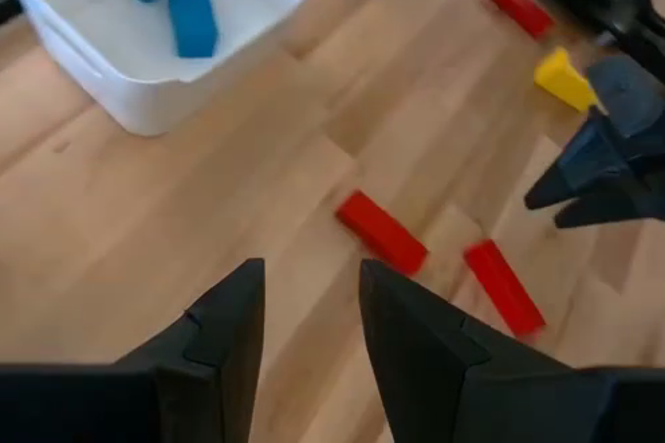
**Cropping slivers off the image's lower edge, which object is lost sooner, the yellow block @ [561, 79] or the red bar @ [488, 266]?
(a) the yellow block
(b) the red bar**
(b)

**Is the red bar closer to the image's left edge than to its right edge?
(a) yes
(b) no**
(b)

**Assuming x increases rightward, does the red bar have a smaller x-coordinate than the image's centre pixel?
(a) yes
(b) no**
(b)

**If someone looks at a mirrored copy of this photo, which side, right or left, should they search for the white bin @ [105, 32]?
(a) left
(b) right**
(b)

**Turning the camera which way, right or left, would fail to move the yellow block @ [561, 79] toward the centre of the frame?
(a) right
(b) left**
(b)

